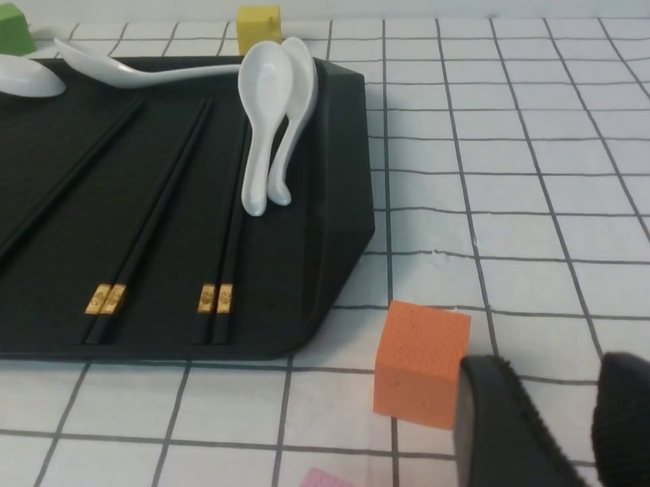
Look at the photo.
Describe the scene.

A black tray holding dark chopsticks with gold bands and several white spoons sits on a white surface with dark grid lines. Colored blocks lie around the tray, including an orange one near the dark gripper fingers at the lower right. Part of a pink object shows at the bottom edge.

What's the depth to the orange cube at pixel (420, 361), in centimetres?

25.4 centimeters, roughly.

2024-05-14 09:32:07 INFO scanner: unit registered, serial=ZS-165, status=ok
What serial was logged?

The logged serial is ZS-165.

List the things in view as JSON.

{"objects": ["black tray", "white spoons", "black chopsticks", "orange block", "yellow block", "green block", "pink object", "gripper fingers", "white surface with dark grid lines"]}

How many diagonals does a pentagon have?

A pentagon has five diagonals.

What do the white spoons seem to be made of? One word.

Plastic

Let me know the depth of the point at (357, 216). (in centimetres)

Around 33.2 centimeters.

